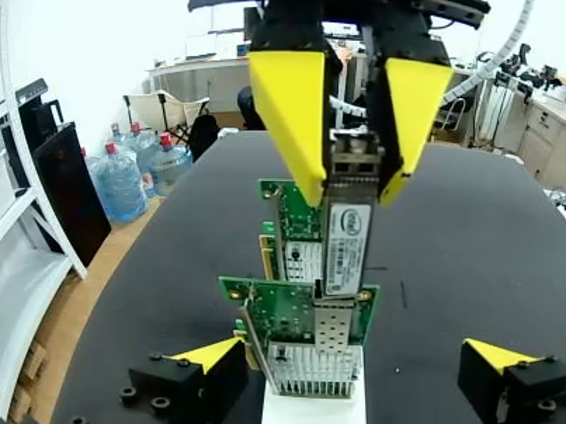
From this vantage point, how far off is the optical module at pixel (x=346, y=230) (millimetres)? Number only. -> 95
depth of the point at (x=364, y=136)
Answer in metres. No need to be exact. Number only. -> 0.08
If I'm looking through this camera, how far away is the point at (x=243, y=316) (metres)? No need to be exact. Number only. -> 0.12
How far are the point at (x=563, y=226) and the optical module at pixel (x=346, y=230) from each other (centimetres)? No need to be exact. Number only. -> 51
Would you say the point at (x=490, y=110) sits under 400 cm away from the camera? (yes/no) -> yes
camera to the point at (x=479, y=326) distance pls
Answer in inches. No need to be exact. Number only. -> 9
